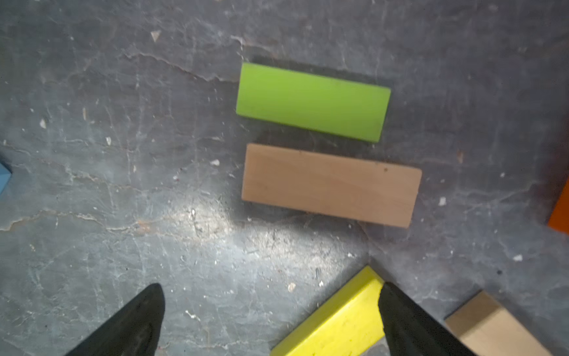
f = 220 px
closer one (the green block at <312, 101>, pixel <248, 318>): the green block at <312, 101>
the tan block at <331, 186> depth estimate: 121 mm
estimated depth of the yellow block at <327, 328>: 135 mm
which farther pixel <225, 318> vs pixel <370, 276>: pixel <225, 318>
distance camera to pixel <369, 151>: 131 mm
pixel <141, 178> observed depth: 141 mm
